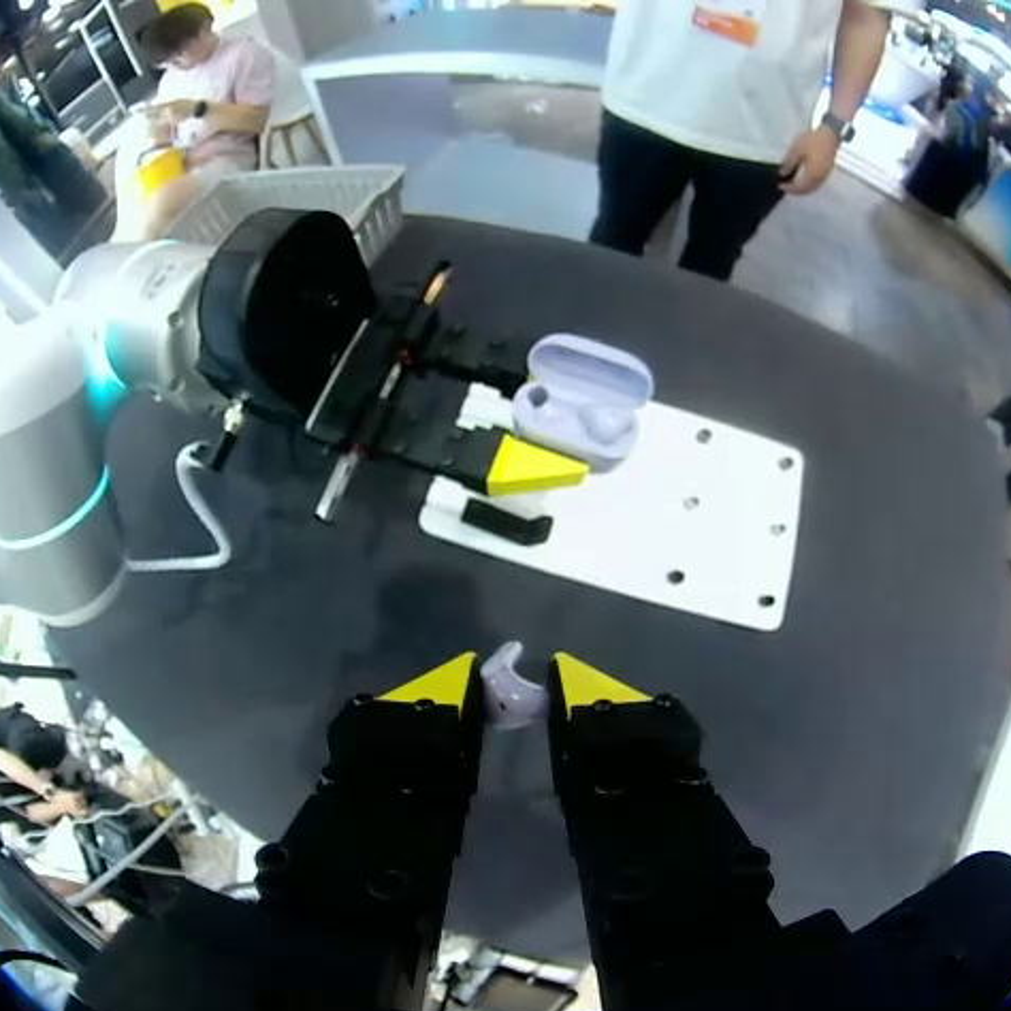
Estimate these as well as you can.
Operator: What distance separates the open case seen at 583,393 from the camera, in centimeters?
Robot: ~17.1 cm
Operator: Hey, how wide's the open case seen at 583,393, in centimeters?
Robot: ~4.5 cm
